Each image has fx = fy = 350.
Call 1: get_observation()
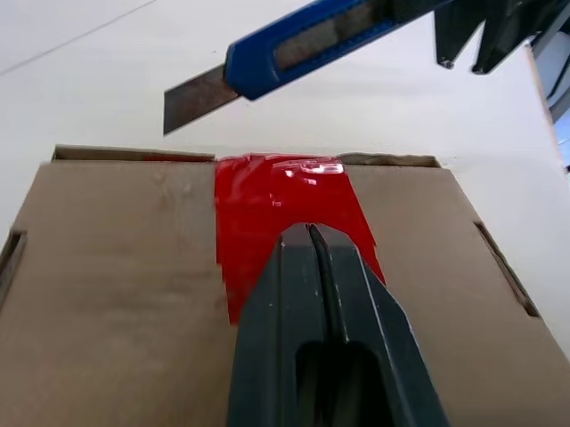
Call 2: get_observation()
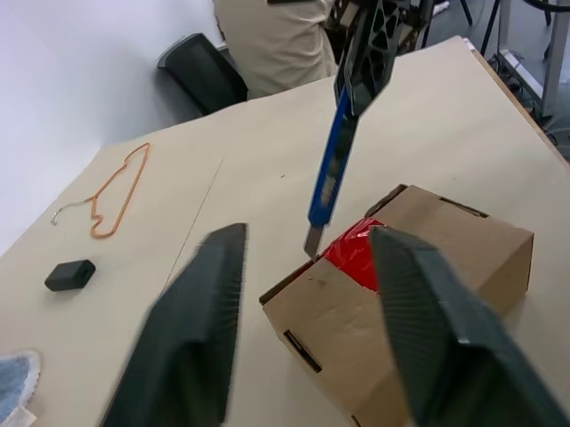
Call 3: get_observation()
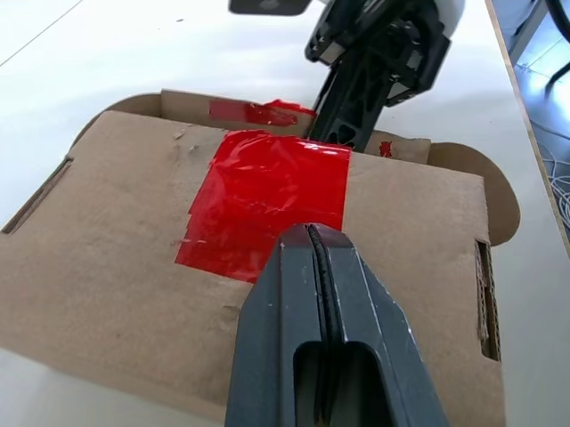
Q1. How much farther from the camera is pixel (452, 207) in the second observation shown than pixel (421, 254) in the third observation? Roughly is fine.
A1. 5 in

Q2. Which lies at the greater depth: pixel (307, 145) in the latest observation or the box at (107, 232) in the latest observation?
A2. Pixel (307, 145) in the latest observation

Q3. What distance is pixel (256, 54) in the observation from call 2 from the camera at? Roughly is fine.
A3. 35 in

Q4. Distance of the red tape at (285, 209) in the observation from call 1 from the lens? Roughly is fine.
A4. 4 in

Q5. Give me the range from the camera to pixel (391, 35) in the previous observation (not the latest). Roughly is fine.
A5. 7 in

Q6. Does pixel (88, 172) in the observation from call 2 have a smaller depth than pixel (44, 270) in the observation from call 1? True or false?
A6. False

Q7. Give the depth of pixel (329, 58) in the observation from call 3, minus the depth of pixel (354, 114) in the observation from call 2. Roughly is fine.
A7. -1 in

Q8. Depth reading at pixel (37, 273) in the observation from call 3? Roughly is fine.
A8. 4 in

